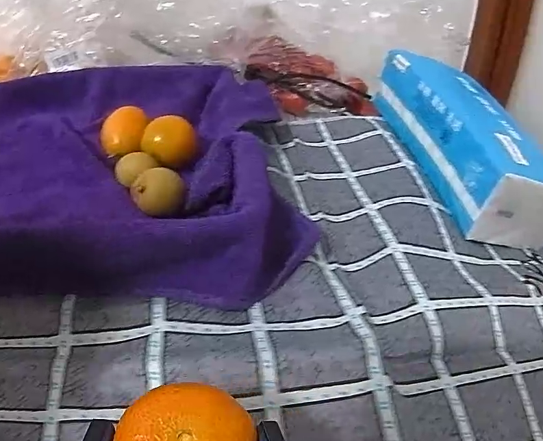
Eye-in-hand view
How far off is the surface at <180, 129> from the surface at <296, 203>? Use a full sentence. Taking depth into account, the surface at <296, 203> and the surface at <180, 129> are 8 centimeters apart.
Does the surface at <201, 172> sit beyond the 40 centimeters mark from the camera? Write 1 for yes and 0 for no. 0
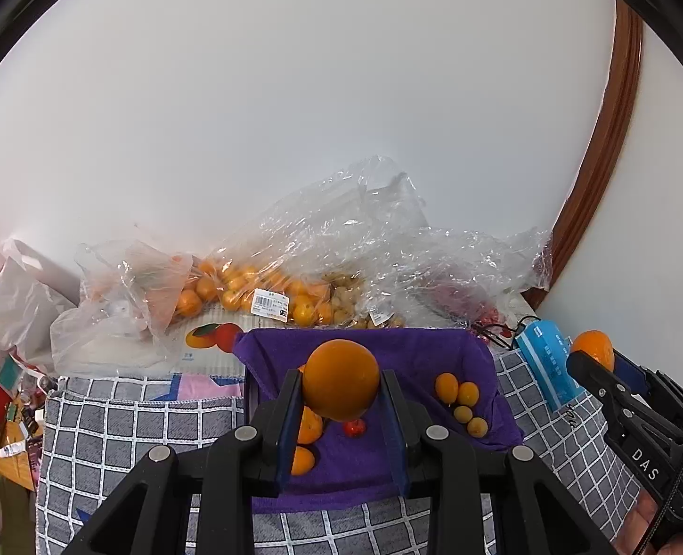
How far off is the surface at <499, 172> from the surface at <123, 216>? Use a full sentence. Taking depth into account, the surface at <123, 216> and the surface at <499, 172> are 64 centimeters apart.
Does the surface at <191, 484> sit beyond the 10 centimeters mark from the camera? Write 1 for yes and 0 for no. 0
